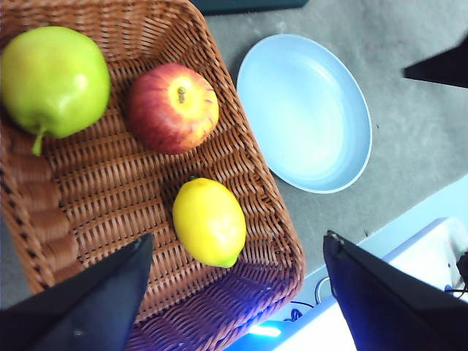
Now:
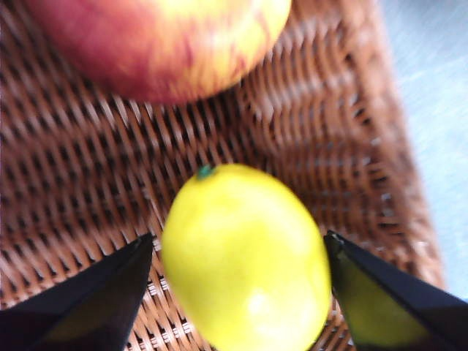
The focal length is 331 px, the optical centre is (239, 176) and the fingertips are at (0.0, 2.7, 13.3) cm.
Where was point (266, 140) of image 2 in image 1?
[210, 174]
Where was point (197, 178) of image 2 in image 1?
[189, 180]
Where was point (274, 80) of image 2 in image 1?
[212, 148]
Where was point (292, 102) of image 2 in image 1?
[220, 156]
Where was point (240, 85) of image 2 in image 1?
[196, 152]
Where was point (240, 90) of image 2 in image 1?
[197, 154]
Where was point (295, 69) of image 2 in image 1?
[220, 142]
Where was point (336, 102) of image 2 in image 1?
[238, 152]
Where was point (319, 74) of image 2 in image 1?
[230, 143]
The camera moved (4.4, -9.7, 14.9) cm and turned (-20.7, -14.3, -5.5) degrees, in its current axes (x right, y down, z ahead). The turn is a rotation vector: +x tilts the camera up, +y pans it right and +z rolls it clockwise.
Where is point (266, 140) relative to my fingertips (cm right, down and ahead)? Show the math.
Match in image 1: (210, 174)
Lens distortion: small
With the camera's turn undone = (210, 174) rotated by (20.7, 14.3, 5.5) degrees = (301, 49)
Disparity in y = 49 − 140 = -91 px
Pixels from centre = 49 − 176 = -127 px
Depth = (focal length × move down − pixels from centre × move ahead) / disparity = (331 × (-9.7) − (-127) × 14.9) / (-91) = (-3210.7 − (-1892.3)) / (-91) = -1318.4 / (-91) = 14.5 cm
Right of the camera = (x − centre x) × depth / focal length = (266 − 239) × 14.5 / 331 = 1.2 cm
Down from the camera = (y − centre y) × depth / focal length = (140 − 176) × 14.5 / 331 = -1.6 cm
From the fingertips = (right, down, depth) − fingertips = (1.2, -1.6, 14.5) − (0.0, 2.7, 13.3) = (1.2, -4.3, 1.2) cm
Would the fingertips close on that exact spot? no
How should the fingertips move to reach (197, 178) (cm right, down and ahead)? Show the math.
Match in image 1: (189, 180)
Lens distortion: small
With the camera's turn undone = (189, 180) rotated by (20.7, 14.3, 5.5) degrees = (278, 54)
Disparity in y = 54 − 178 = -124 px
Pixels from centre = 54 − 176 = -122 px
Depth = (focal length × move down − pixels from centre × move ahead) / disparity = (331 × (-9.7) − (-122) × 14.9) / (-124) = (-3210.7 − (-1817.8)) / (-124) = -1392.9 / (-124) = 11.2 cm
Right of the camera = (x − centre x) × depth / focal length = (197 − 239) × 11.2 / 331 = -1.4 cm
Down from the camera = (y − centre y) × depth / focal length = (178 − 176) × 11.2 / 331 = 0.1 cm
From the fingertips = (right, down, depth) − fingertips = (-1.4, 0.1, 11.2) − (0.0, 2.7, 13.3) = (-1.4, -2.6, -2.1) cm
Would the fingertips close on that exact spot? no
